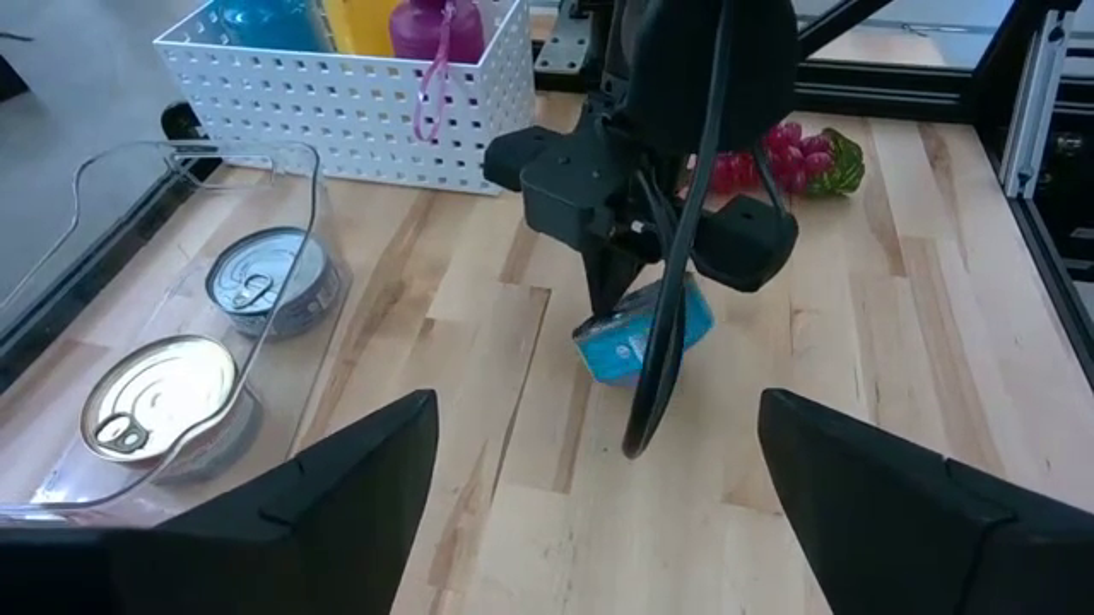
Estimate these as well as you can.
Picture this frame reflected across its vertical center line. On which side of the blue-labelled food can at [609, 335], left or right, does the round metal can at [248, 272] land?
1: right
2: left
1: right
If a laser pointer held at the blue-labelled food can at [609, 335] put its dot on the round metal can at [248, 272], in which direction across the image was it shining, left or right?
1: right
2: left
2: left
